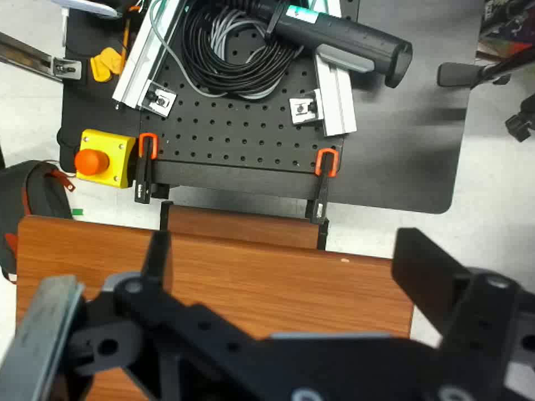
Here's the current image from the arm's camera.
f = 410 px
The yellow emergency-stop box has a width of 7.4 centimeters.
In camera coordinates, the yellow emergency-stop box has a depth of 60.4 centimeters.
